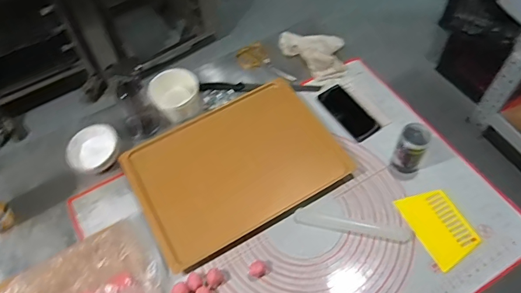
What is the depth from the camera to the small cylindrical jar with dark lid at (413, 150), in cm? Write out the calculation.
Edges: (421, 123), (398, 177)
Physical size across the line of sight ≈ 12.1 cm
Size in the image = √((421 - 398)² + (177 - 123)²) = 59 px
Focal length ≈ 410 px
Distance from the camera = focal length × physical size / size in the image = 410 × 12.1 / 59 = 84.1 cm
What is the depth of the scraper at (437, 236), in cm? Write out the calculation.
Edges: (399, 199), (451, 269)
Physical size across the line of sight ≈ 17.5 cm
Size in the image = √((451 - 399)² + (269 - 199)²) = 87 px
Distance from the camera = focal length × physical size / size in the image = 410 × 17.5 / 87 = 82.5 cm
